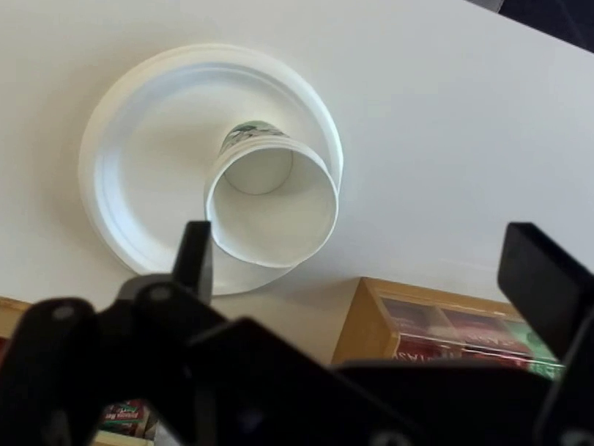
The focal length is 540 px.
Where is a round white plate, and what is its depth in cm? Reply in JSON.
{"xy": [206, 87], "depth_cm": 45.1}
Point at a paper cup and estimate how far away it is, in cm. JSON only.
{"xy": [271, 191], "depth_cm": 47.4}
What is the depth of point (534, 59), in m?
0.470
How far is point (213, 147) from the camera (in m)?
0.471
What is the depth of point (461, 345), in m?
0.464
